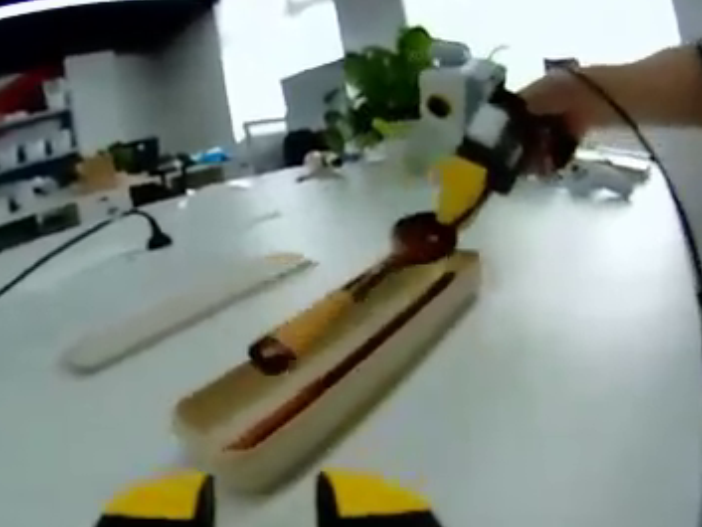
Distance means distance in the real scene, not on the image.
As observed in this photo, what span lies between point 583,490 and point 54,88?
533.8 cm

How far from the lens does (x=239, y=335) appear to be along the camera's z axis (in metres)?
0.266

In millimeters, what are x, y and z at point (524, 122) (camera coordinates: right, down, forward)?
(143, -112, 301)

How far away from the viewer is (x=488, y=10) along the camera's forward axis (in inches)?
82.52

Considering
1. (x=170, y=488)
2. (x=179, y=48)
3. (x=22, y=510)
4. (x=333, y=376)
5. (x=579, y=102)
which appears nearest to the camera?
(x=170, y=488)

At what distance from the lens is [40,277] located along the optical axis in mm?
467

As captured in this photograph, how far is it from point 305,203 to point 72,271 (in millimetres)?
403

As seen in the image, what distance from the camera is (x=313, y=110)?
2.793m

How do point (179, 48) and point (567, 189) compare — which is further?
point (179, 48)

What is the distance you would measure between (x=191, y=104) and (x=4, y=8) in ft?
8.457

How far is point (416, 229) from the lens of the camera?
10.21 inches

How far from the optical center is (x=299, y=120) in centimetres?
289.9

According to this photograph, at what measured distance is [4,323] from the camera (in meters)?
0.318

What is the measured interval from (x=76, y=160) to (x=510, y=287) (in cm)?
498.2

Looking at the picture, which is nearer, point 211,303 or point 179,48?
point 211,303

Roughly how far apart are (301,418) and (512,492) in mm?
85

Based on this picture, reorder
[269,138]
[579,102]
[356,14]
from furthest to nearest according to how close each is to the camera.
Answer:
[356,14] > [269,138] > [579,102]

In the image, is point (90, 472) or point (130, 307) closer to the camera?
point (90, 472)

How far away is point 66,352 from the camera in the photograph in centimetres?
25.0

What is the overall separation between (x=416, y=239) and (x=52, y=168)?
495.1cm

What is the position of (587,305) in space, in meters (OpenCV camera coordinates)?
(0.170, 0.026, 0.260)

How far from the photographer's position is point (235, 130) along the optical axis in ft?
13.322

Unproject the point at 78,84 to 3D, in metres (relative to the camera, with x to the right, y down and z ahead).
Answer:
(-3.098, -2.235, 3.838)
